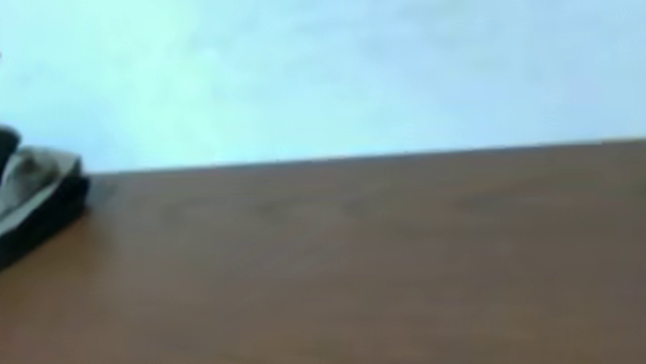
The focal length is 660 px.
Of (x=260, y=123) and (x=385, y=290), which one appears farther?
(x=260, y=123)

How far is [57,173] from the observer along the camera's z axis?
66.2 centimetres

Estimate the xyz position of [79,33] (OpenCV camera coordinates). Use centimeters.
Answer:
(-26.8, -16.4, 72.4)

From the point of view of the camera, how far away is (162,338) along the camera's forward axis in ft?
1.527

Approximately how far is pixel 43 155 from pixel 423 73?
38.6 centimetres

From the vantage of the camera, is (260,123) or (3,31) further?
(3,31)

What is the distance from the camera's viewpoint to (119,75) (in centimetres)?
73.1

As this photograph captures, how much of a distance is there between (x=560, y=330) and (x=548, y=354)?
0.073ft

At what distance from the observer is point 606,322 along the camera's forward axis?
0.374m

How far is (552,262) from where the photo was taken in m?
0.437

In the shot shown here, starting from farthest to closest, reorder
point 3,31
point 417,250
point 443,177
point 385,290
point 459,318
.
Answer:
point 3,31, point 443,177, point 417,250, point 385,290, point 459,318

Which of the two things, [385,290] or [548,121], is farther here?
[548,121]

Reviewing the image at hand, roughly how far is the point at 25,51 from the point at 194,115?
0.227m

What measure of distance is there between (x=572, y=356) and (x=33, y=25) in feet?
2.183

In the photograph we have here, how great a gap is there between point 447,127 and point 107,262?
1.101 feet

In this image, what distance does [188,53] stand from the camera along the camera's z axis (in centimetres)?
68.3

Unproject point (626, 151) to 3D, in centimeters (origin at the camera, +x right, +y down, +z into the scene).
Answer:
(25.9, -2.6, 54.8)

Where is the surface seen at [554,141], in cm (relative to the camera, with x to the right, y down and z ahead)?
(20.8, -3.6, 58.3)

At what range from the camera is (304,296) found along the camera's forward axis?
47.2 cm

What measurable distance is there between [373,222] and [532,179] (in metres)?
0.137

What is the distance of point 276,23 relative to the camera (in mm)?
629

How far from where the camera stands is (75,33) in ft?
2.380

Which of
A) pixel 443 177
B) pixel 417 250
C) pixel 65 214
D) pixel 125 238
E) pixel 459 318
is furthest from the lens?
pixel 65 214
